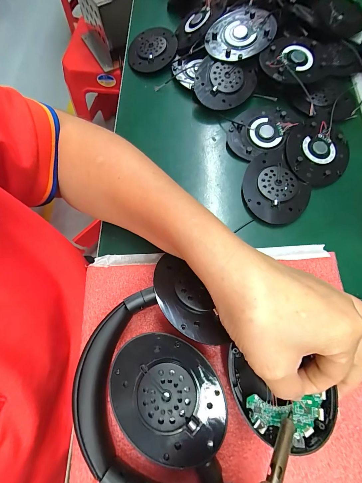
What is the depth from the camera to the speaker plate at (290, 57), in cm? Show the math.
Edges: (259, 60), (326, 60)
True span across the line of sight ≈ 7.9 cm
Span in pixels = 326 - 259 = 67 px
Focal length ≈ 240 px
Distance = focal length × true span / span in pixels = 240 × 7.9 / 67 = 28.3 cm
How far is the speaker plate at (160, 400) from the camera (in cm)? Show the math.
Edges: (168, 334), (168, 466)
True span across the line of sight ≈ 9.5 cm
Span in pixels = 466 - 334 = 132 px
Distance = focal length × true span / span in pixels = 240 × 9.5 / 132 = 17.3 cm
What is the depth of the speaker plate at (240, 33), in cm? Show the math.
Edges: (206, 51), (274, 17)
True span across the line of sight ≈ 9.1 cm
Span in pixels = √((274 - 206)² + (51 - 17)²) = 76 px
Distance = focal length × true span / span in pixels = 240 × 9.1 / 76 = 28.7 cm
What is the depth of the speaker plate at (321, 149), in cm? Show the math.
Edges: (318, 120), (318, 188)
True span across the line of sight ≈ 7.5 cm
Span in pixels = 188 - 120 = 68 px
Distance = focal length × true span / span in pixels = 240 × 7.5 / 68 = 26.5 cm
